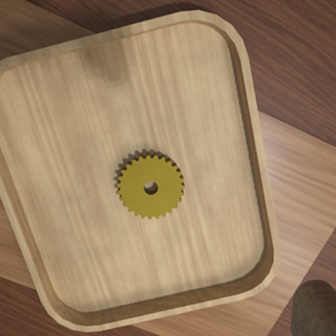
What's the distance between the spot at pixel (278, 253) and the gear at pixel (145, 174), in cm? 13.7 centimetres
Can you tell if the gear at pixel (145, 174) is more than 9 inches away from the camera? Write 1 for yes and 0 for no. 1
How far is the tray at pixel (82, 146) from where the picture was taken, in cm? 29.7 centimetres
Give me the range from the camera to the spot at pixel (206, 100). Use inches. 11.5 inches
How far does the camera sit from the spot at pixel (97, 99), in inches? 11.3 inches
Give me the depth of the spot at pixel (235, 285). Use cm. 33.4 centimetres
